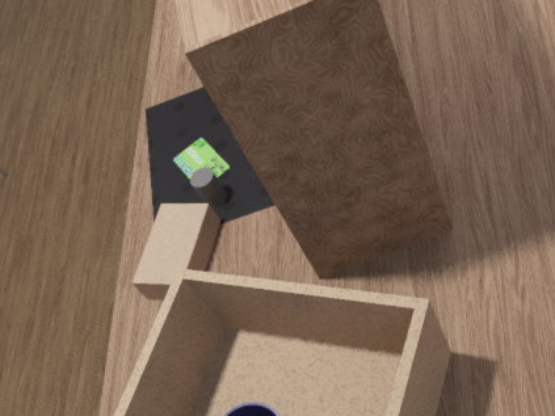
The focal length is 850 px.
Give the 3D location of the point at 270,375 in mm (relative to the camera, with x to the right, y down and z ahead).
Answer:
(-8, 196, 987)

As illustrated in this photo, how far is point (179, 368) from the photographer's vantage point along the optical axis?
0.97m

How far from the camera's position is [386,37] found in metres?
0.78

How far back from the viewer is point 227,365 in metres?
1.02

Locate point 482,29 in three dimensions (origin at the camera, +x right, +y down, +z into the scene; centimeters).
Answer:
(29.0, -25.3, 119.7)

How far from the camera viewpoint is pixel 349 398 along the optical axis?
0.94 meters

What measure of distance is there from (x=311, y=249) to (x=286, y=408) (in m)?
0.18

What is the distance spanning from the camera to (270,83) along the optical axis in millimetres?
794

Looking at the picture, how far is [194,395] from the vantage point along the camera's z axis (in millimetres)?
1005

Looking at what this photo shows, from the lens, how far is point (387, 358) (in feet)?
3.11

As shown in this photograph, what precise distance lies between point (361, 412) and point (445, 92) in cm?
46.7

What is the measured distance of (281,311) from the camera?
954 mm

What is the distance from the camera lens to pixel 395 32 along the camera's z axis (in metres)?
1.25

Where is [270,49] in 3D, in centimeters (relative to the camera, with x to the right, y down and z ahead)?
(-0.6, -14.2, 76.4)
